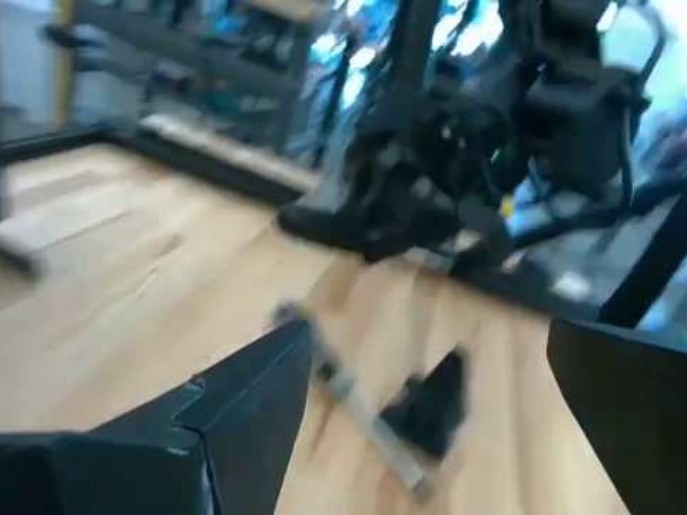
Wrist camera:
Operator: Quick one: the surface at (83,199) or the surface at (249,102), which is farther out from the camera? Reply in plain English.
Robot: The surface at (249,102) is the more distant one.
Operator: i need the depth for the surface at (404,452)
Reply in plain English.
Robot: Close to 13.3 inches.
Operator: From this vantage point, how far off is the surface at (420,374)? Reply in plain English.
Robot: The depth is 16.6 inches.
